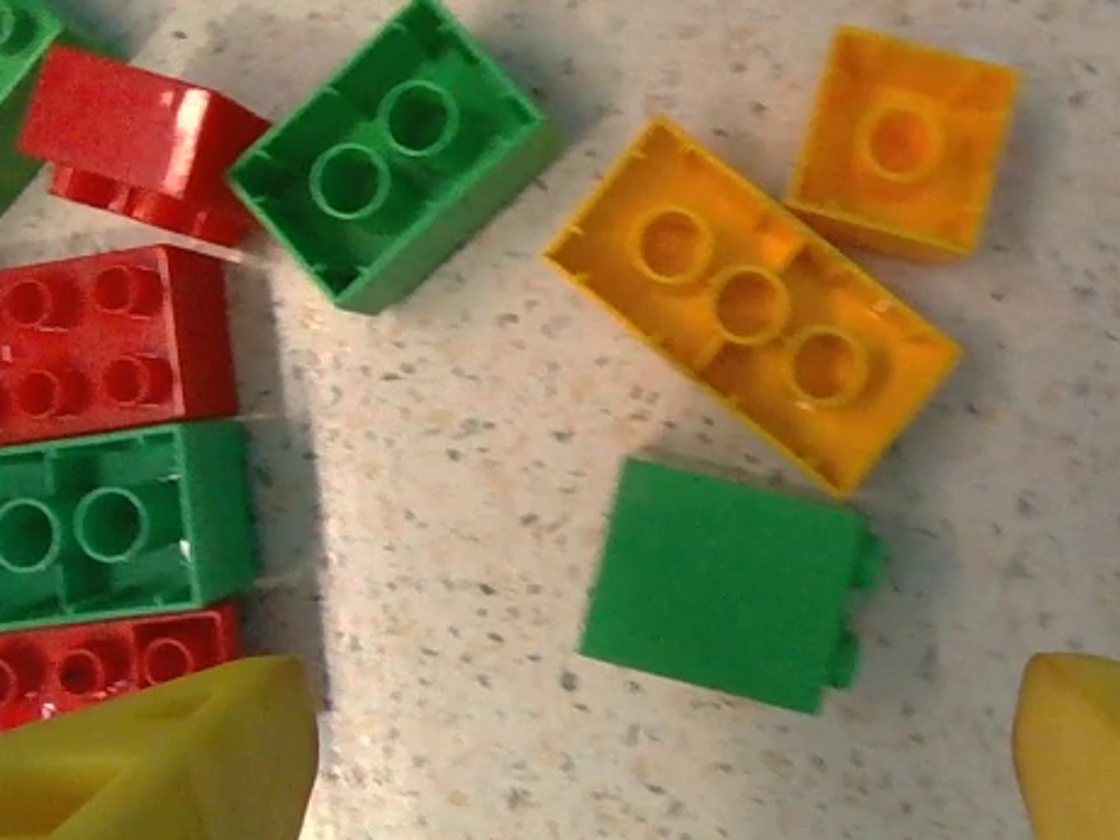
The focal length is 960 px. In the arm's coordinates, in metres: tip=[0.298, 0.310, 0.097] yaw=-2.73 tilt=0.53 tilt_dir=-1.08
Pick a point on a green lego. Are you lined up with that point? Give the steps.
Green lego: pixel (420, 140)
Spot straight below the gripper: (675, 599)
Error right in the picture ~ -0.045 m
Error up in the picture ~ 0.077 m
Picture right, in the arm's axes = (cos(yaw), sin(yaw)) = (cos(-2.73), sin(-2.73)) = (-0.916, -0.400)
Picture up, in the arm's axes = (-sin(yaw), cos(yaw)) = (0.400, -0.916)
Move = error right * picture right + error up * picture up = -0.045 * (-0.916, -0.400) + 0.077 * (0.400, -0.916) = (0.072, -0.053) m
Goal = tip + move = (0.298, 0.310) + (0.072, -0.053) = (0.370, 0.257) m
Distance to move = sqrt(0.072**2 + (-0.053)**2) = 0.089 m
Lined up (within 0.02 m)? 0.089 >= 0.02, so no
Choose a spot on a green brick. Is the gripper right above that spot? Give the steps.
Green brick: pixel (127, 522)
Spot straight below the gripper: (675, 599)
Error right in the picture ~ -0.098 m
Error up in the picture ~ 0.010 m
Picture right, in the arm's axes = (cos(yaw), sin(yaw)) = (cos(-2.73), sin(-2.73)) = (-0.916, -0.400)
Picture up, in the arm's axes = (-sin(yaw), cos(yaw)) = (0.400, -0.916)
Move = error right * picture right + error up * picture up = -0.098 * (-0.916, -0.400) + 0.010 * (0.400, -0.916) = (0.094, 0.030) m
Goal = tip + move = (0.298, 0.310) + (0.094, 0.030) = (0.392, 0.340) m
Distance to move = sqrt(0.094**2 + 0.030**2) = 0.099 m
Lined up (within 0.02 m)? 0.099 >= 0.02, so no
